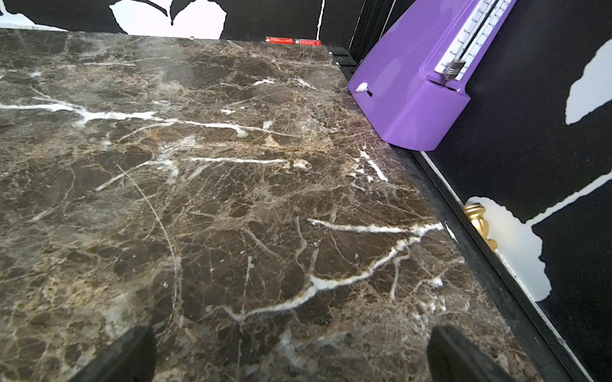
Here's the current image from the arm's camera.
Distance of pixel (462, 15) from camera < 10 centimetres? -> no
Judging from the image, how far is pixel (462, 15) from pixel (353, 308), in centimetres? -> approximately 24.3 centimetres
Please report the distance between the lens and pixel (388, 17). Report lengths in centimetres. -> approximately 40.7 centimetres
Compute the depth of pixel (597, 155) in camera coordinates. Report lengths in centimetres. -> approximately 22.7 centimetres
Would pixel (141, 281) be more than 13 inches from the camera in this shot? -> no
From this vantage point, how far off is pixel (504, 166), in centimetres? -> approximately 28.8 centimetres
